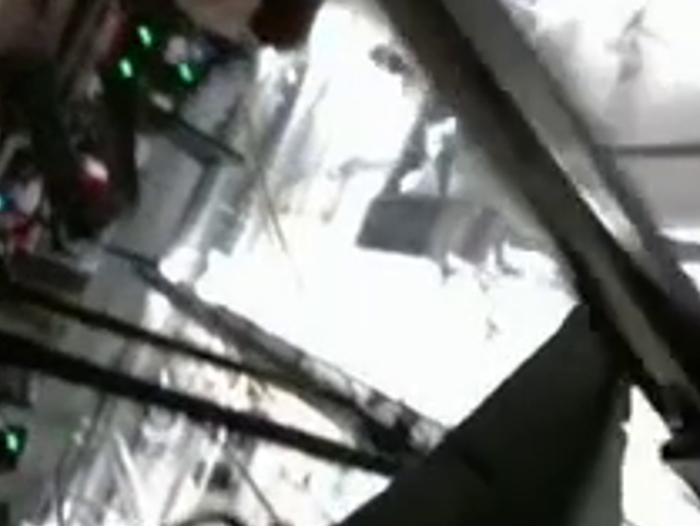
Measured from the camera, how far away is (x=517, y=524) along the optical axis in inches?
2.52

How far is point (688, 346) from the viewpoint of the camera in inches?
3.46

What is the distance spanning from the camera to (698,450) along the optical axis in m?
0.092

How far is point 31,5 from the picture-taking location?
6.216ft

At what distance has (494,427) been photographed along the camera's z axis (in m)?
0.077

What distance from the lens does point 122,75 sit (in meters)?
1.899

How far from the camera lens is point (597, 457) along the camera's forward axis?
73mm

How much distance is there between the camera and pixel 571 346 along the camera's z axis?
9.1cm

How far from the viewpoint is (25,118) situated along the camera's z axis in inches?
70.71
